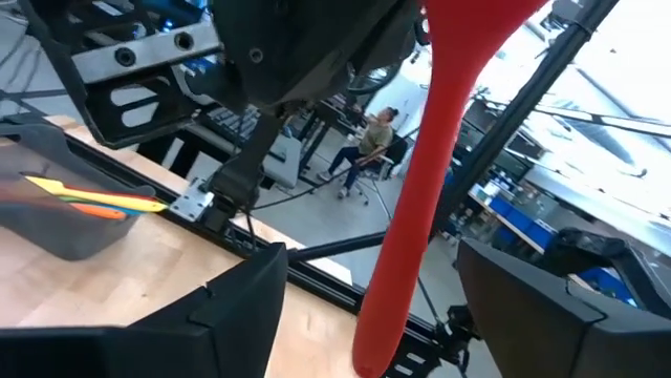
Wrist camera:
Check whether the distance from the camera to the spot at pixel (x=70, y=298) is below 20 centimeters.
no

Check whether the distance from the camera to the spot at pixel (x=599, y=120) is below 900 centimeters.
yes

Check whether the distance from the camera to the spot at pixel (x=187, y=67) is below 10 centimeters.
no

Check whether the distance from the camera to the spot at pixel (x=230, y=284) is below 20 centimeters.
yes

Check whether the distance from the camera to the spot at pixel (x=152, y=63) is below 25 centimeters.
yes

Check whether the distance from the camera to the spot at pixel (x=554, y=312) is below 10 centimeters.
yes

